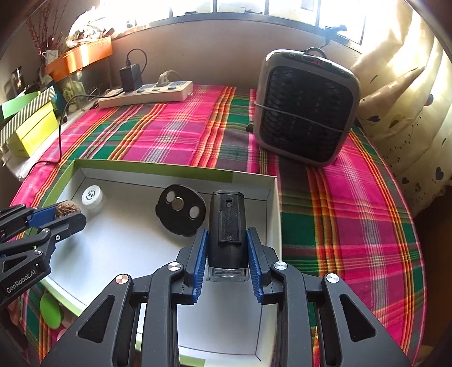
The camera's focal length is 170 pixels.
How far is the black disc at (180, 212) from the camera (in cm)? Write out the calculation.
Real span ≈ 4.1 cm
Edges: (172, 233), (190, 188)
Apparent span = √((190 − 172)² + (233 − 188)²) = 48 px
Depth = focal length × real span ÷ apparent span = 170 × 4.1 ÷ 48 = 14.5 cm
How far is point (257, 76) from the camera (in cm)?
40.2
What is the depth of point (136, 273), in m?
0.119
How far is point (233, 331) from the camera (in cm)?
9.6
